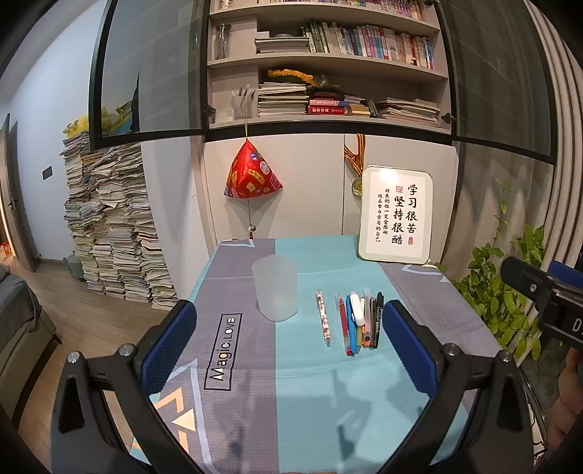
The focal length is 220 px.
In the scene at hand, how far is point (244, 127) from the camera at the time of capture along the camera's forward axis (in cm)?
72.5

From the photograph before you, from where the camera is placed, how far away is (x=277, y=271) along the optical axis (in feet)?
1.259

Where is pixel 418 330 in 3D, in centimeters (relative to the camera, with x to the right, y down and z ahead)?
(5.4, 3.9, 7.8)

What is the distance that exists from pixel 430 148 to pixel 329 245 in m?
0.598

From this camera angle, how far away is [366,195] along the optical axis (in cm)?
53.3

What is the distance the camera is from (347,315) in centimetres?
36.2

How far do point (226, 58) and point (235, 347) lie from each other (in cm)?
91.1

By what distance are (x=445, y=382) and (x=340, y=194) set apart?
2.632ft

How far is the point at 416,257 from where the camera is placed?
0.497m

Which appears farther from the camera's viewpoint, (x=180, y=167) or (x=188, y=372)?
(x=180, y=167)

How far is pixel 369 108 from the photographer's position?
83.0 centimetres

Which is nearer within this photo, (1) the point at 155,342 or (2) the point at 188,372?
(1) the point at 155,342

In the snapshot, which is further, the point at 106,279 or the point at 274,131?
the point at 106,279

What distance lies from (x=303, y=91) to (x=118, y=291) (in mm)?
1514

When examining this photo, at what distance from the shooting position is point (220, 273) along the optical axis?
0.504 m

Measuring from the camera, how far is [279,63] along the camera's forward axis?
26.96 inches

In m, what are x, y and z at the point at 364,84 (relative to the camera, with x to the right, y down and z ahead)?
(0.343, -0.731, 0.841)

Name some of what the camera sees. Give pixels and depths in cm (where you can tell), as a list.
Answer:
- patterned pen (323, 323): 35.5 cm
- tablecloth (328, 401): 22.7 cm
- frosted translucent cup (275, 288): 33.7 cm
- framed calligraphy sign (395, 215): 51.2 cm
- black marker (379, 317)
